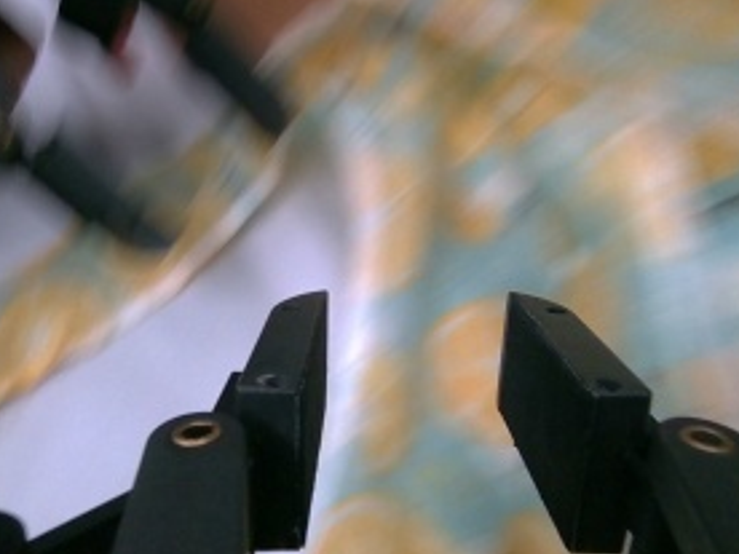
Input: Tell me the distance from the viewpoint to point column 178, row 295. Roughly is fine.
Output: ~20 cm.
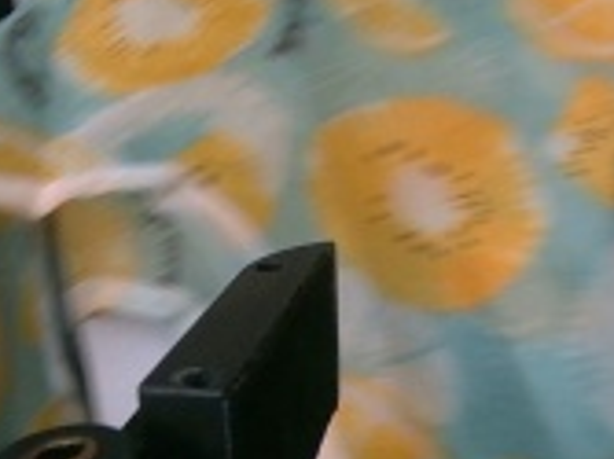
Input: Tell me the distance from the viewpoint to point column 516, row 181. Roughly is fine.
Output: ~16 cm.
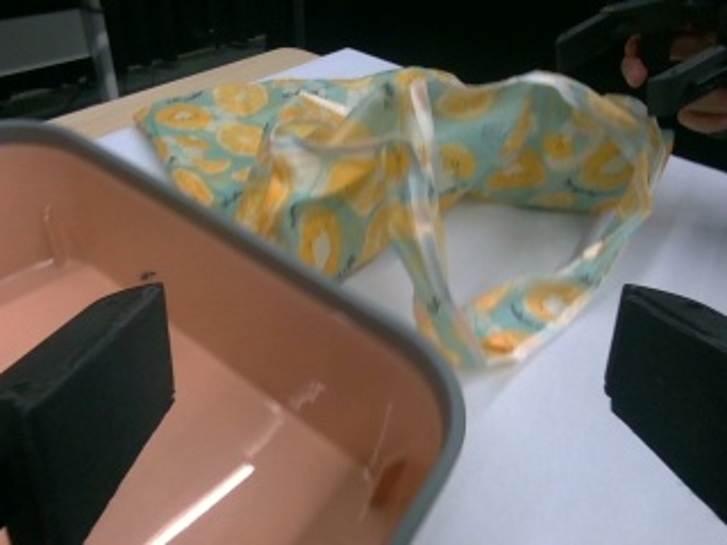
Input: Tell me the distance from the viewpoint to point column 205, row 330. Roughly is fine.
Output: ~25 cm.
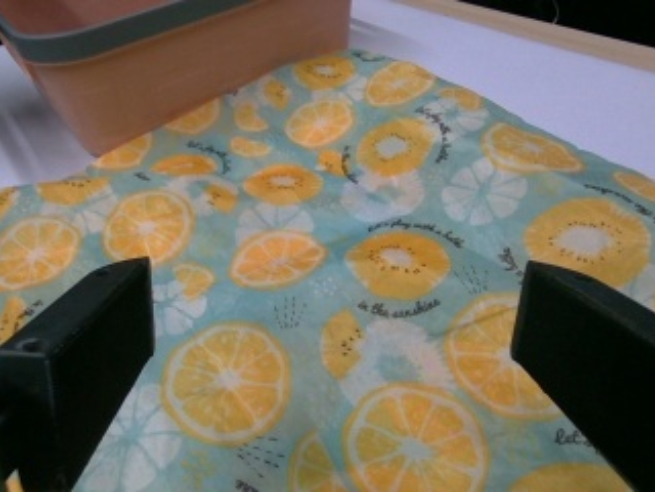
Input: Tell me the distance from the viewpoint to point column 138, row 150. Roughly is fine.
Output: ~29 cm.
